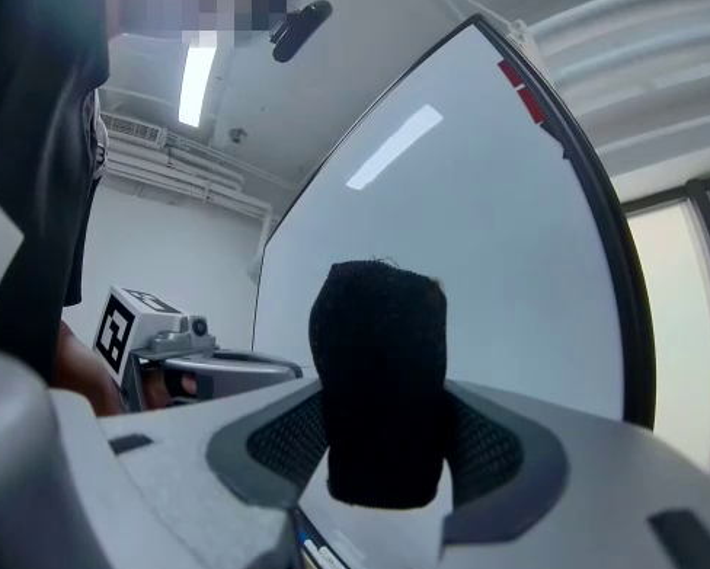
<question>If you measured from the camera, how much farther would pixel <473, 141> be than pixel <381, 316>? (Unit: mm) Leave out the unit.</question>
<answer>107</answer>
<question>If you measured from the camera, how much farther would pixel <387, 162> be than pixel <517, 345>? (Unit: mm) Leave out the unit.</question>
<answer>188</answer>
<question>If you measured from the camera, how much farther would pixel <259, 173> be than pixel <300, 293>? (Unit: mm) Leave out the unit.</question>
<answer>2298</answer>
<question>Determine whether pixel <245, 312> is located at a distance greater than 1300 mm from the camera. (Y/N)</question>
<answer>Y</answer>
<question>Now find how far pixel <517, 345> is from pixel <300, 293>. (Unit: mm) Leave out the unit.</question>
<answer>503</answer>
